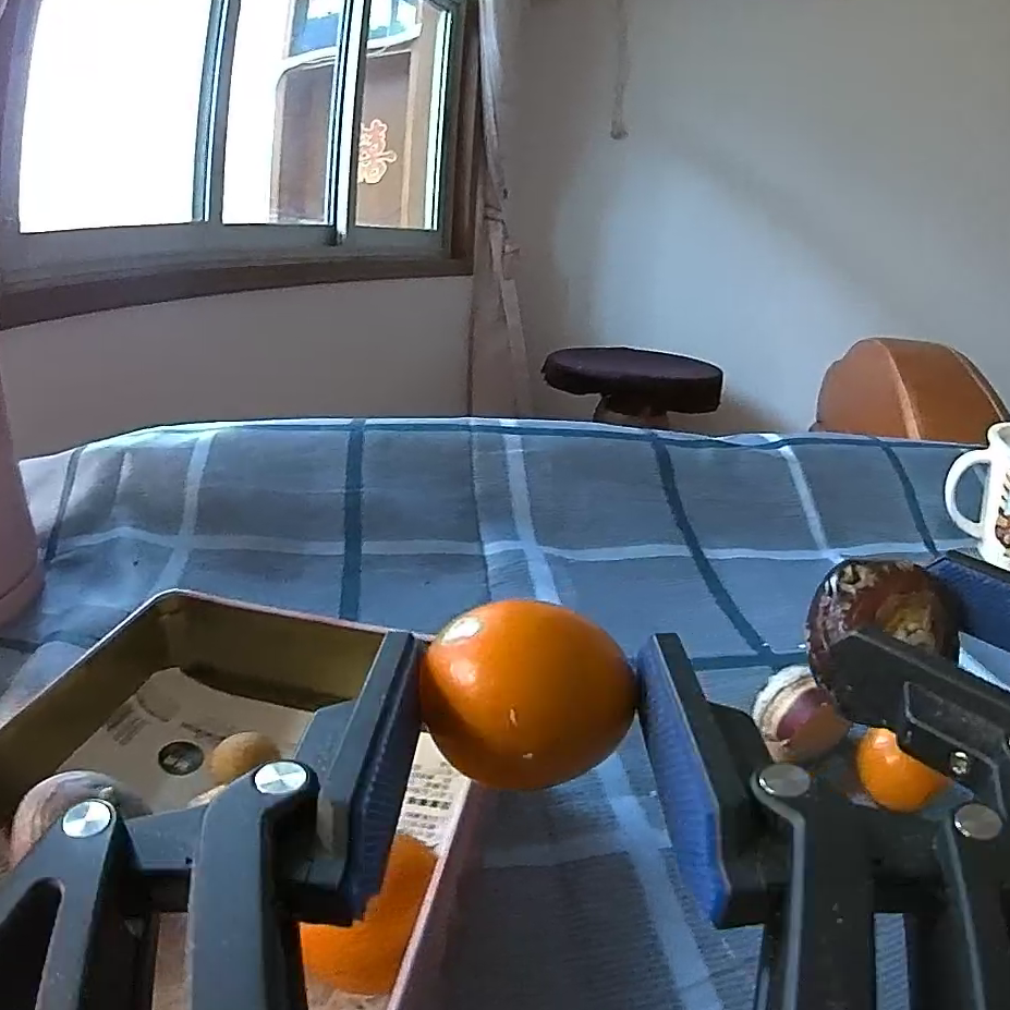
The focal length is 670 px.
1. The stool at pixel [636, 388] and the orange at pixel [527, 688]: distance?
It's about 2.102 m.
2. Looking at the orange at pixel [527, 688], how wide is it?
My estimate is 0.037 m.
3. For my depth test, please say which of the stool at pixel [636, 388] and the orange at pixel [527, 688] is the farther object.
The stool is the more distant one.
